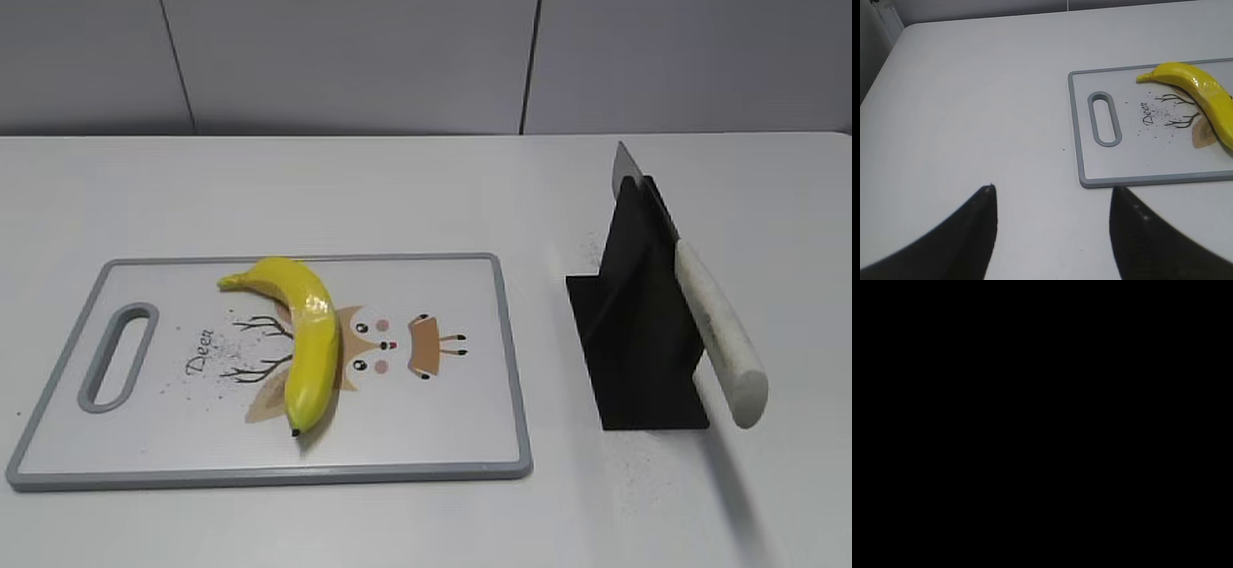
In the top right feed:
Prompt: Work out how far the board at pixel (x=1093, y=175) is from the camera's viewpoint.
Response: approx. 0.378 meters

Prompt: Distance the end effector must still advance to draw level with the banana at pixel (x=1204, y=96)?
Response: approx. 0.307 meters

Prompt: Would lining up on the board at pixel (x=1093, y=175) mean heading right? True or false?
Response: true

